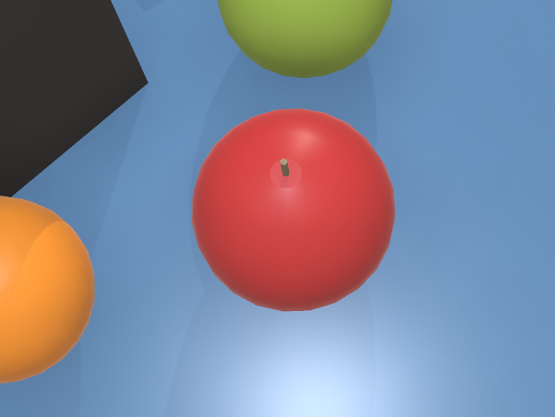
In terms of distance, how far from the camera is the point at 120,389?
37.4 cm

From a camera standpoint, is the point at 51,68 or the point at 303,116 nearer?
the point at 303,116

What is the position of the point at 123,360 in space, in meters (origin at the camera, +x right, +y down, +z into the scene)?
(-0.065, 0.065, 0.379)

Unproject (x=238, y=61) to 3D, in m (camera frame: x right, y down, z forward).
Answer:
(-0.019, -0.070, 0.426)

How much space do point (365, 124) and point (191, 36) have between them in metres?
0.10

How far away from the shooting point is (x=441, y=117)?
0.41 metres

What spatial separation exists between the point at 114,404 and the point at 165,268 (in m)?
0.06

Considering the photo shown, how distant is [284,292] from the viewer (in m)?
0.33

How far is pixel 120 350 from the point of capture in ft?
1.25

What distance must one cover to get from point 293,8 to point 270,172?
0.08 metres

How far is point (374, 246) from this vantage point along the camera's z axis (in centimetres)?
33.3

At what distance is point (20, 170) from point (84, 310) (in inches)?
3.38

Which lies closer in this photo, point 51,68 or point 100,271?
point 51,68

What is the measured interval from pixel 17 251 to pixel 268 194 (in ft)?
0.31

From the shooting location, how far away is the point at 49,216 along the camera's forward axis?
351 mm

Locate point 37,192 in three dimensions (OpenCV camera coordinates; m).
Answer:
(-0.110, -0.007, 0.410)

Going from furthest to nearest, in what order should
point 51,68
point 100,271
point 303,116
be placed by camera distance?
point 100,271, point 51,68, point 303,116

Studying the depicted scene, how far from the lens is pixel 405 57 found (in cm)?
41.9

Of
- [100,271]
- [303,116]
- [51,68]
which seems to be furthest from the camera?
[100,271]

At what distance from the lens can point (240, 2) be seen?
37.0 cm

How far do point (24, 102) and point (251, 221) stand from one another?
0.12 m

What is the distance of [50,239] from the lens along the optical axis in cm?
34.0

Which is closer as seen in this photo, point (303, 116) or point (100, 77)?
point (303, 116)
